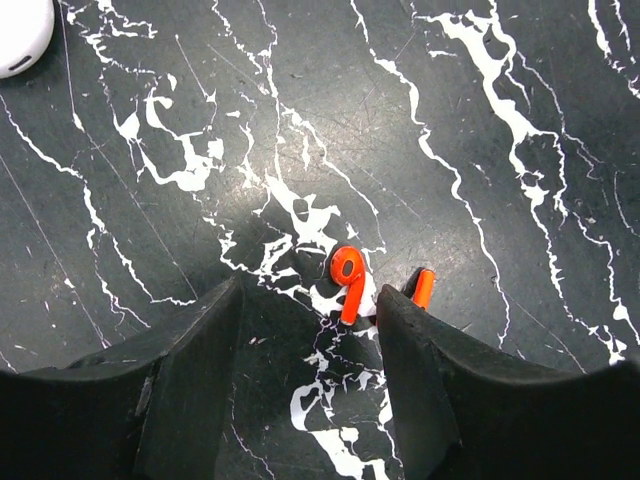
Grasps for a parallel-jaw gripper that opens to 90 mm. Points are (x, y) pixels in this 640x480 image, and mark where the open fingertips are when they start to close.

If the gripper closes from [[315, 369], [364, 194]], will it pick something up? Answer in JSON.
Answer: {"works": true}

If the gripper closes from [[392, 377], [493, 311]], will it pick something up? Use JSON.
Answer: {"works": false, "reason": "misses"}

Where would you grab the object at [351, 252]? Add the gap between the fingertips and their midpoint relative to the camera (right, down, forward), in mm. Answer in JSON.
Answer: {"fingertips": [[315, 271], [377, 267]], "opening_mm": 26, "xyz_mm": [14, 11, 161]}

